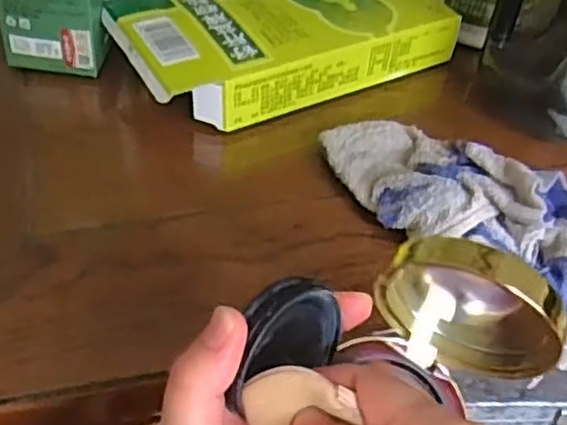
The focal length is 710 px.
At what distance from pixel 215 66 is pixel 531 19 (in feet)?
0.762

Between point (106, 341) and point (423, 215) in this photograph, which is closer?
point (106, 341)

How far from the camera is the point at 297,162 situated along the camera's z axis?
0.470m

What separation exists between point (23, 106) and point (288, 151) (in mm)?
187

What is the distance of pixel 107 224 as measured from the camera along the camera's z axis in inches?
16.23

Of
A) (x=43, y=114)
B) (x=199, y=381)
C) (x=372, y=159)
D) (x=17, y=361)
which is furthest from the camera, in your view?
(x=43, y=114)

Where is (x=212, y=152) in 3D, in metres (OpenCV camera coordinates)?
(-0.047, -0.040, 0.472)

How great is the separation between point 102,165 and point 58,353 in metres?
0.152

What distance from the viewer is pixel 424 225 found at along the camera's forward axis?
0.392 m

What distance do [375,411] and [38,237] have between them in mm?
237

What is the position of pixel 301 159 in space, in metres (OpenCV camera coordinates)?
(0.012, -0.035, 0.472)

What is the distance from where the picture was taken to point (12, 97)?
1.610 feet

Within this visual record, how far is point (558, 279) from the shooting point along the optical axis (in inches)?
15.10

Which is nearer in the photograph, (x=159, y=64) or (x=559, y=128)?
(x=159, y=64)

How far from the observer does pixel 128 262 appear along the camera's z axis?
39.1 centimetres

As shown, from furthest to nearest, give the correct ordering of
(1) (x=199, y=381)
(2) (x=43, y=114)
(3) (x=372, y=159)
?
(2) (x=43, y=114)
(3) (x=372, y=159)
(1) (x=199, y=381)

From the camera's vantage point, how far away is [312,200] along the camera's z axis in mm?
438

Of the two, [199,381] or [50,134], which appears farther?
[50,134]

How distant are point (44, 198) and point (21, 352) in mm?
110

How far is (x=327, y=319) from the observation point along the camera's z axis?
0.284 metres

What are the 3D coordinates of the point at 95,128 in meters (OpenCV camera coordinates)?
(-0.130, -0.058, 0.487)

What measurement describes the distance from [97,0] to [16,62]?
0.078 metres

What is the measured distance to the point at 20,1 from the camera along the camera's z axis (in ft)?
1.503
